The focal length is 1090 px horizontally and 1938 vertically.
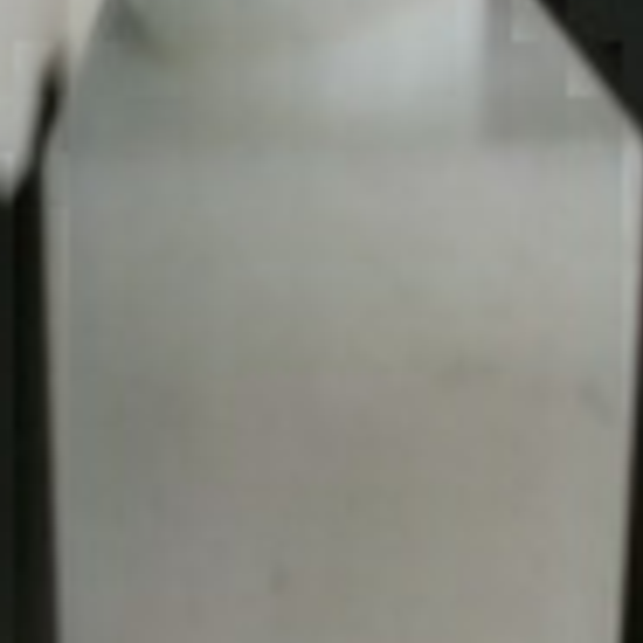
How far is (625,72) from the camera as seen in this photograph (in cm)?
15.2

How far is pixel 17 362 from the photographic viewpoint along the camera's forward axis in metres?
0.15

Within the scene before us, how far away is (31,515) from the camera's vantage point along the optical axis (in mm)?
151

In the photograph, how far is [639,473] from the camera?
6.47 inches
